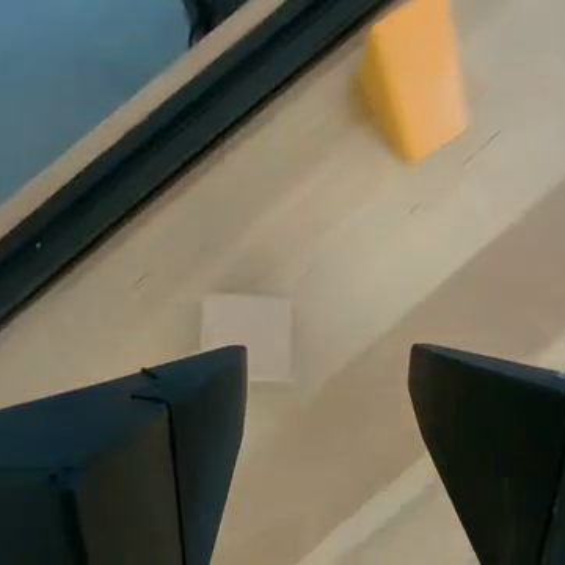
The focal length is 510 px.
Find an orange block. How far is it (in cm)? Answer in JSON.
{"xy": [415, 79], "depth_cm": 19.4}
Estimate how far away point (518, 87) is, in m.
0.22
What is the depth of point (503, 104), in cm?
21.7
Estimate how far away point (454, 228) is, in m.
0.21
